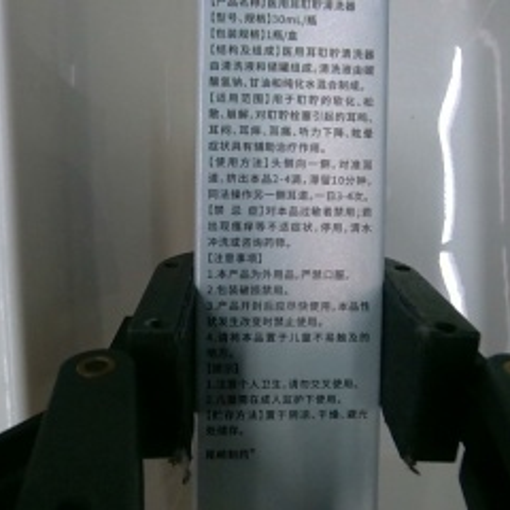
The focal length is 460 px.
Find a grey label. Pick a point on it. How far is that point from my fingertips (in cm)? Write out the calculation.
Where the fingertips would meet: pixel (271, 290), depth ≈ 11.2 cm
Grey label: pixel (294, 52), depth ≈ 8.8 cm
Ahead = object depth − fingertip depth = 8.8 − 11.2 = -2.4 cm
Right of the fingertips ≈ 0.3 cm
Down from the fingertips ≈ -4.8 cm
Straight-line distance = √(ahead² + right² + down²) = √((-2.4)² + 0.3² + (-4.8)²) = 5.4 cm
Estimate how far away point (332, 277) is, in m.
0.09
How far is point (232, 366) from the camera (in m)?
0.09
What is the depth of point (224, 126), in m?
0.09
